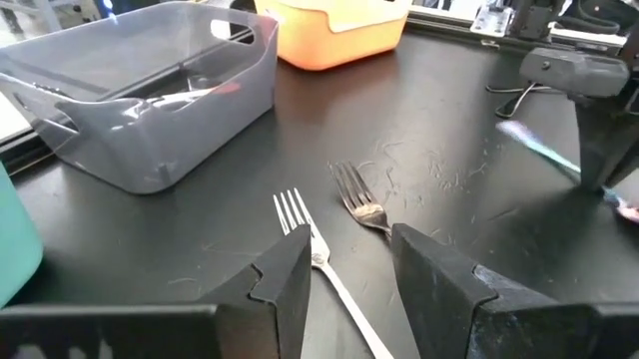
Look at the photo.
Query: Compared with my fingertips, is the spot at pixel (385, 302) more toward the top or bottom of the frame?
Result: bottom
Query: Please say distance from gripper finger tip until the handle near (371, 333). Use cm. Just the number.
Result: 8.6
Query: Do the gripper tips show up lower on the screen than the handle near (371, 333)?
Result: no
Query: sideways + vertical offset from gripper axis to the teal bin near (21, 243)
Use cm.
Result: left: 17.0, then down: 3.3
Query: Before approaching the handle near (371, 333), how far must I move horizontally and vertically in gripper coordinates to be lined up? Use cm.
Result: right: 1.5, then down: 7.7
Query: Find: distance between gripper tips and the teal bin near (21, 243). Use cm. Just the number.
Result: 18.0
